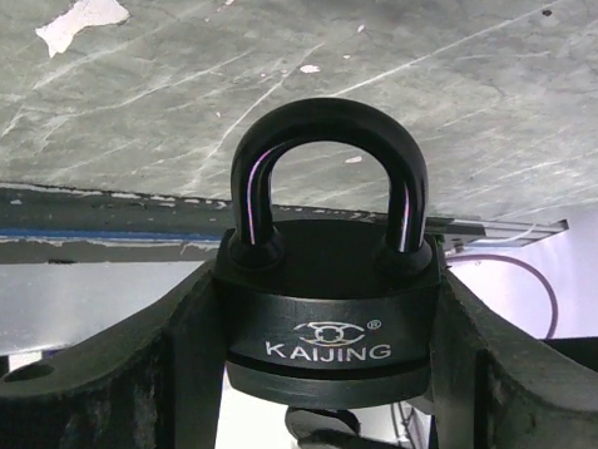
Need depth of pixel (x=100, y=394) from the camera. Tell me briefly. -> 7.1 centimetres.
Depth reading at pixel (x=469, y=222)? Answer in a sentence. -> It's about 54.0 centimetres away.
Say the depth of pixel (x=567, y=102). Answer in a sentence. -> The camera is 28.8 centimetres from pixel (x=567, y=102).
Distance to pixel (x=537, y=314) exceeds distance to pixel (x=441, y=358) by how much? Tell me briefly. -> Roughly 59.8 centimetres.
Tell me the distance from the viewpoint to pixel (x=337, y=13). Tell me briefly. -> 18.2 centimetres.
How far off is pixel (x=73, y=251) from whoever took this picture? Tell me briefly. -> 36.7 centimetres from the camera.
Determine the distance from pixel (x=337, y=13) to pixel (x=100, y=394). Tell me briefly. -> Close to 15.0 centimetres.
